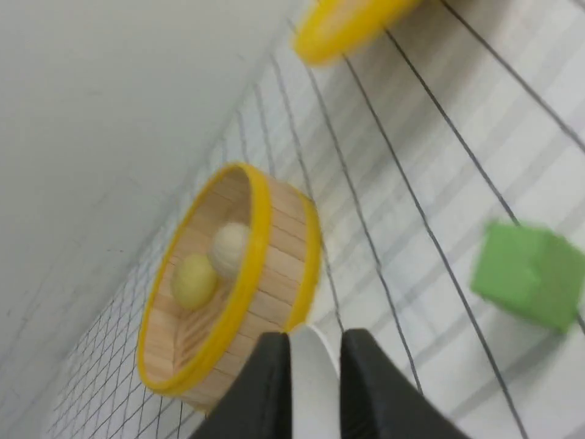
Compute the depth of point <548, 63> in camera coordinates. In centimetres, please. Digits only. 32.1
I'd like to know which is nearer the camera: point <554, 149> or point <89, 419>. point <554, 149>
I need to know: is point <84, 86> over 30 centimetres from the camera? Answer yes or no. yes
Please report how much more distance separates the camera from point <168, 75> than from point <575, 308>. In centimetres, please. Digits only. 51.4
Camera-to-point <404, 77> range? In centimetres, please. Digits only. 45.7
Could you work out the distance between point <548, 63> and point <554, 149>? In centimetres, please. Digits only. 5.8
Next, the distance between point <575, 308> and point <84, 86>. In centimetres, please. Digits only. 68.8
